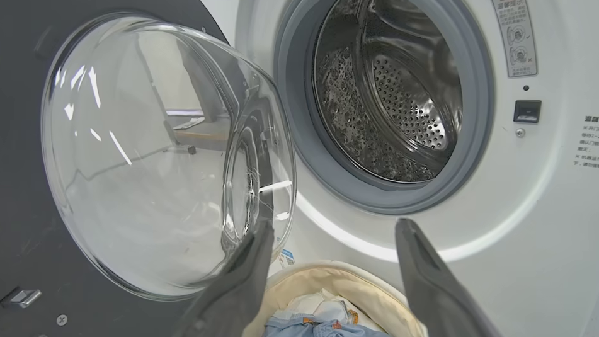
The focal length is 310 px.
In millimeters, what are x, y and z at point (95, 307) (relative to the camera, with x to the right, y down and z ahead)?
(-152, 104, 238)

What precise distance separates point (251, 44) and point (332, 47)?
0.149 meters

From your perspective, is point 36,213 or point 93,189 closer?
point 36,213

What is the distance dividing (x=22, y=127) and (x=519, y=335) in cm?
55.1

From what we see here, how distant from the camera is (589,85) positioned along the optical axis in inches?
8.93

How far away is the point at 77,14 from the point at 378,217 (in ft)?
1.420

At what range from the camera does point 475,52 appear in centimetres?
29.4

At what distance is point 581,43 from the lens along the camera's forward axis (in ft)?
0.726

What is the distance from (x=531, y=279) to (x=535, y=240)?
0.057 meters

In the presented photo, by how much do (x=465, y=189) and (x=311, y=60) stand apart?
1.032 ft

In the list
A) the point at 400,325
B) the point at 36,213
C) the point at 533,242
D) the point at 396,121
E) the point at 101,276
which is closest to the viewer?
the point at 36,213

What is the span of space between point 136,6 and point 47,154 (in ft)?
0.489

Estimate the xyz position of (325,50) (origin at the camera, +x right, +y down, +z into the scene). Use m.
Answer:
(0.045, -0.204, 0.546)

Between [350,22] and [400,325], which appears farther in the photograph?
[350,22]

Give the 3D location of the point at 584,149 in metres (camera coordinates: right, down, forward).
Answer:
(0.252, -0.018, 0.244)

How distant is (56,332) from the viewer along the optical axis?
8.34 inches

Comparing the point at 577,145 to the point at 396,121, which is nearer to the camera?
the point at 577,145

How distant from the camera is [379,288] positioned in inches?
19.07

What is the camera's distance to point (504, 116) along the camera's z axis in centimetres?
29.9

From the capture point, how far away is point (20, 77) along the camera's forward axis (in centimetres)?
20.7

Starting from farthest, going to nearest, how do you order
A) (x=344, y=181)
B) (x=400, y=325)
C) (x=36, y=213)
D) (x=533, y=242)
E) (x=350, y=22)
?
(x=350, y=22)
(x=344, y=181)
(x=400, y=325)
(x=533, y=242)
(x=36, y=213)

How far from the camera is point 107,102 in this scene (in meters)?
0.258

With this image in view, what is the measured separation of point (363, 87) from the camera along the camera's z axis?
71.3 centimetres
